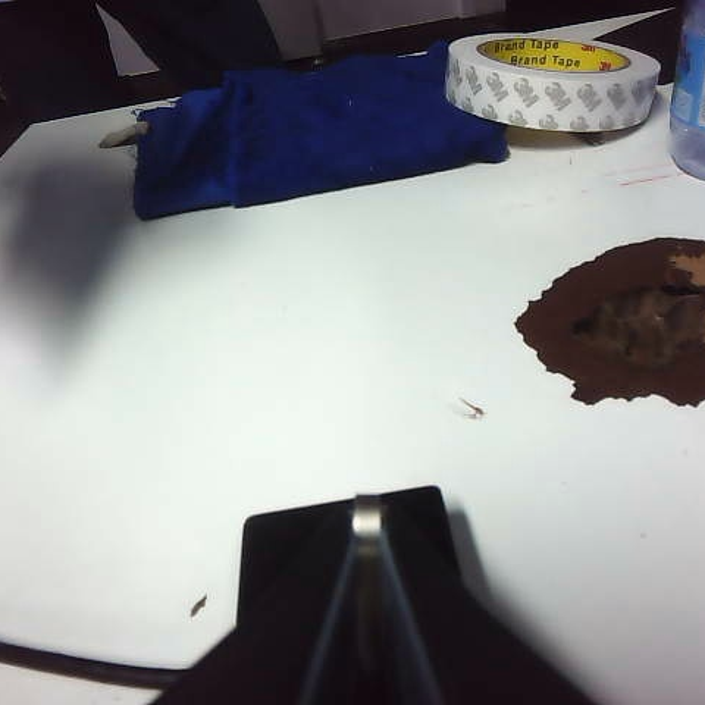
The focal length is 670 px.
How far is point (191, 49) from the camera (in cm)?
96.1
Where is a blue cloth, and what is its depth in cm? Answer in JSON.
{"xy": [319, 124], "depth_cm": 39.2}
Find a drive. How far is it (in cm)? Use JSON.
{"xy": [369, 517], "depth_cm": 9.7}
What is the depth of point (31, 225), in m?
0.391
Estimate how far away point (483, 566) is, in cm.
17.3
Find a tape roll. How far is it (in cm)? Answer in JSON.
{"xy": [552, 81], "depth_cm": 33.5}
